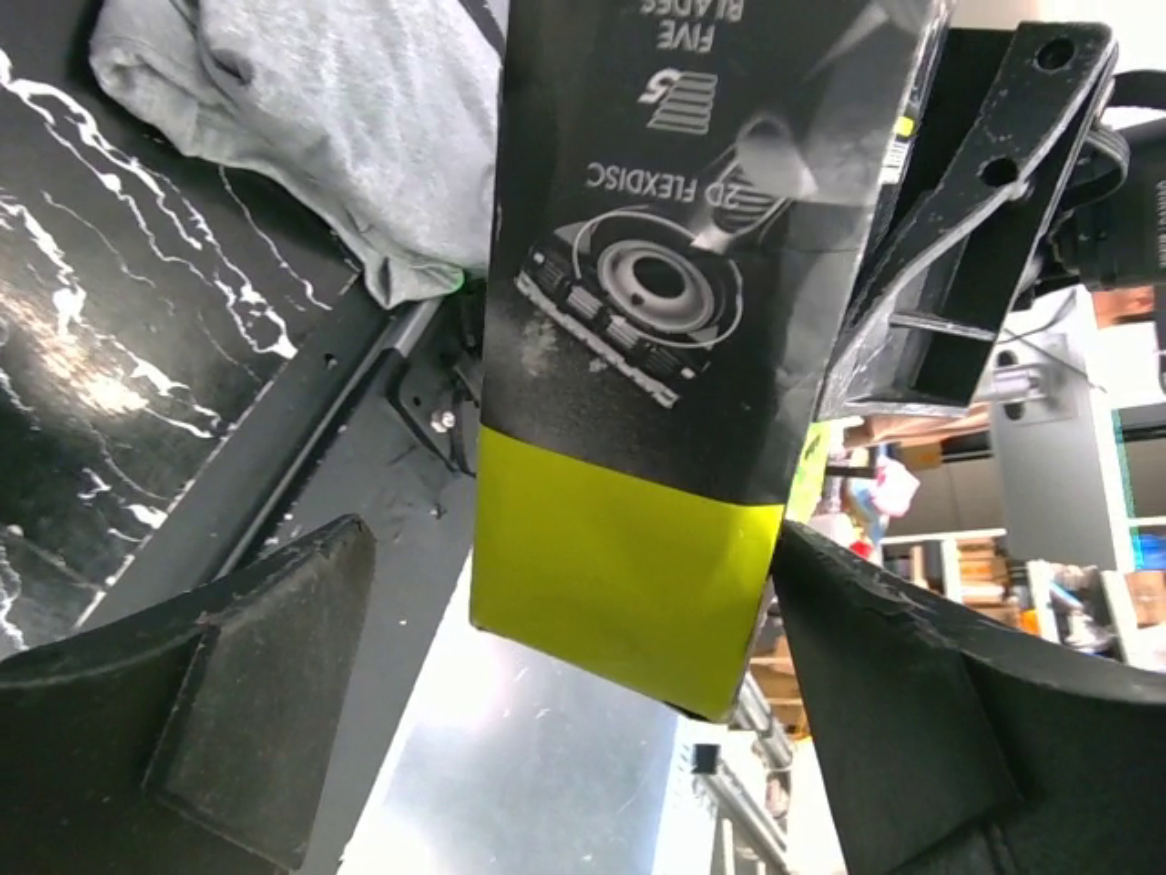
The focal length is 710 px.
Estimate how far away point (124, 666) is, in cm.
6.9
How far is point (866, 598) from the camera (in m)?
0.101
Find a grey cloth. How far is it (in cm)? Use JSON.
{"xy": [357, 101], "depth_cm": 36.9}
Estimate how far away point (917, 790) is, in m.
0.085
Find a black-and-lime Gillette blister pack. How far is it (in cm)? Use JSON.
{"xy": [702, 154], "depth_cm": 9.4}
